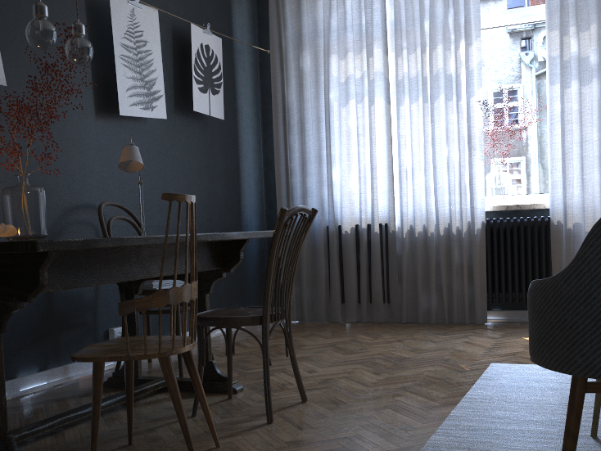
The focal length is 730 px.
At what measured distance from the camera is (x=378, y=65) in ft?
17.7

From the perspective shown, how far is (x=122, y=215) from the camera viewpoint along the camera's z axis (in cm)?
401

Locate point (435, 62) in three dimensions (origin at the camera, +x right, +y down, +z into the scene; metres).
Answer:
(0.95, -1.15, 5.16)

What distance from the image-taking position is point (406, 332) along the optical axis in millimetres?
4836

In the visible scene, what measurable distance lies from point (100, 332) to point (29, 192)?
1124 millimetres

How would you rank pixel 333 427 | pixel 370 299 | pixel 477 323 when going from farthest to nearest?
pixel 370 299 → pixel 477 323 → pixel 333 427

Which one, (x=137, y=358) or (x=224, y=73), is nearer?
(x=137, y=358)

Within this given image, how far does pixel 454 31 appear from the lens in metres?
5.13

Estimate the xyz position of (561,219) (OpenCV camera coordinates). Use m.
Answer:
(1.76, -0.04, 4.86)

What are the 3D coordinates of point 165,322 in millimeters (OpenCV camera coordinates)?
(-849, 615, 4576)

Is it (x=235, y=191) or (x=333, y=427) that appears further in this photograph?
(x=235, y=191)

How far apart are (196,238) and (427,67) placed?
312 centimetres

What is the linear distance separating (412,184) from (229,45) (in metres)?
1.72

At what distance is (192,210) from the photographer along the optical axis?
2307 millimetres

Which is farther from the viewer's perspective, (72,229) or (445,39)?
(445,39)

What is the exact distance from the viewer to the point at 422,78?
5.20 metres

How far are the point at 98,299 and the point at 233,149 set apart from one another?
1.90 m

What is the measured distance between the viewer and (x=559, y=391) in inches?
117

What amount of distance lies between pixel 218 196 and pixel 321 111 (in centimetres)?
105

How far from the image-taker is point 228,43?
550cm

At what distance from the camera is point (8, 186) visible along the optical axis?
346cm

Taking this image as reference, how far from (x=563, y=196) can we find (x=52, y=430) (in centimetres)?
354

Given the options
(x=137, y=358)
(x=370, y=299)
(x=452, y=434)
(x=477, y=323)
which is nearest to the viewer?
(x=137, y=358)
